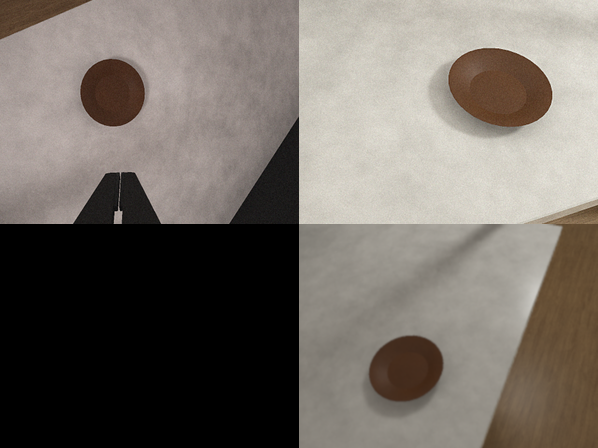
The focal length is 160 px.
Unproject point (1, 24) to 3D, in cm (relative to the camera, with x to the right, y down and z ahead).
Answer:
(-72.9, -43.5, 75.5)

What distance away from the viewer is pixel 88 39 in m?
0.338

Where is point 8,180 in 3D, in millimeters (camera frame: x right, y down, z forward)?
(-258, 124, 284)

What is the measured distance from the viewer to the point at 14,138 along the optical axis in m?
0.284

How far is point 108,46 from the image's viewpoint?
1.188ft

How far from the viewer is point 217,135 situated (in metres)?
0.583

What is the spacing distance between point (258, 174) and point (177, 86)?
587 millimetres

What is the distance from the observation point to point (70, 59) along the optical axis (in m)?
0.323

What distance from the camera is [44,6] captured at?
84.3 centimetres

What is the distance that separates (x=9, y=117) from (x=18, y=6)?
2.806 ft

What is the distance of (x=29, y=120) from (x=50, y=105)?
0.145ft

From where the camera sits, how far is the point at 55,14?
872mm

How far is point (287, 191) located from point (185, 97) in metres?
0.567

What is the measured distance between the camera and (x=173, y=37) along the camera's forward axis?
1.494 ft

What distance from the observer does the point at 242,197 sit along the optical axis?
693 millimetres

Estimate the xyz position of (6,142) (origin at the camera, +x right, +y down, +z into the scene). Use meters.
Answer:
(-0.257, 0.055, 0.278)
